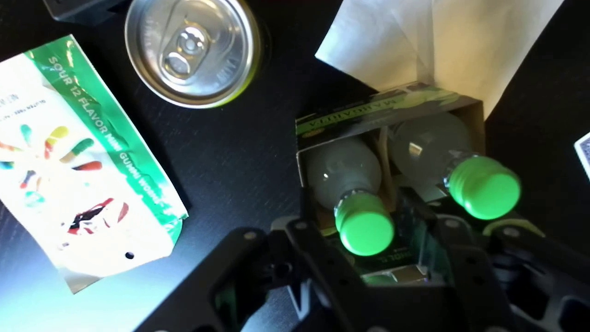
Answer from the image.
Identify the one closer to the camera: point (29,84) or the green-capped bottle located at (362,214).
The green-capped bottle located at (362,214) is closer to the camera.

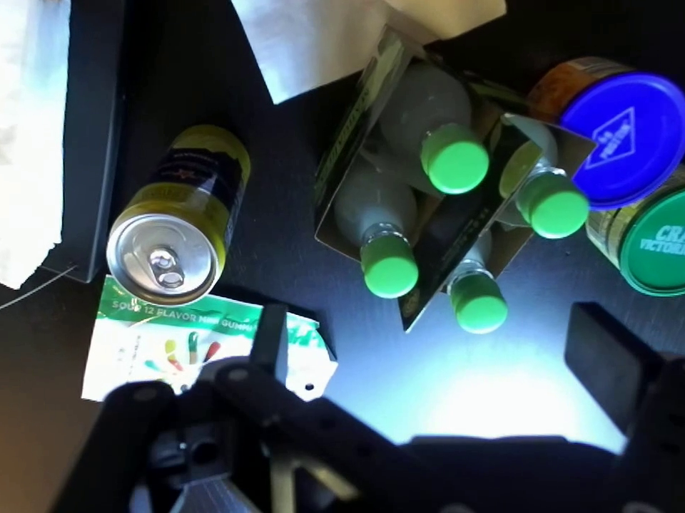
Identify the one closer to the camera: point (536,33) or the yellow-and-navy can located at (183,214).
The yellow-and-navy can located at (183,214) is closer to the camera.

